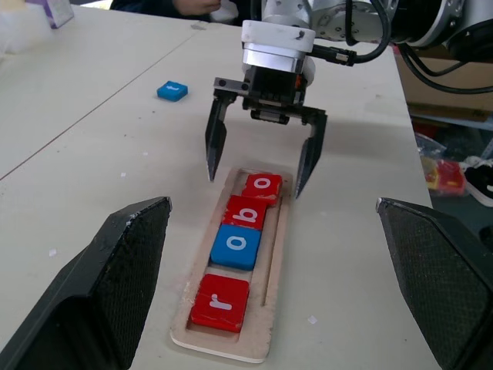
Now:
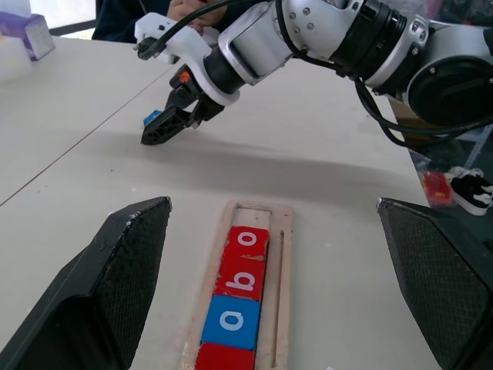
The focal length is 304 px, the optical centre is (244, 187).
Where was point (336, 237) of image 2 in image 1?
[331, 205]
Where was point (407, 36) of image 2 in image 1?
moved
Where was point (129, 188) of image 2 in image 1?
[141, 151]
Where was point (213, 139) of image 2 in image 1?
hidden
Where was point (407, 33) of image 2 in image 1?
moved
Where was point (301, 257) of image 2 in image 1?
[297, 220]
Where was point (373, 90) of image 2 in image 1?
moved
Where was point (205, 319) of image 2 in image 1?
[204, 266]
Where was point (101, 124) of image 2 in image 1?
[117, 92]
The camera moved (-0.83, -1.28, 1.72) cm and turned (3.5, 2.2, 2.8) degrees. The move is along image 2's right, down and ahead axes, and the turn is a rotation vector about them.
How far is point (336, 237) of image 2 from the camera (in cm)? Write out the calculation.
Match in image 1: (331, 205)
Lens distortion: small
With the camera's turn undone = (331, 205) rotated by (-3.5, -2.2, -2.8) degrees = (320, 219)
Parallax in y = 219 − 237 = -18 px
Pixels from centre = 219 − 187 = 32 px
Depth = (focal length × move down − pixels from centre × move ahead) ÷ parallax = (304 × (-1.28) − 32 × 1.72) ÷ (-18) = (-389.12 − 55.04) ÷ (-18) = -444.16 ÷ (-18) = 24.7 cm
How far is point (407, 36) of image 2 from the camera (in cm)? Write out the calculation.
Match in image 1: it moved, so can't triangulate
Depth ≈ 23.3 cm
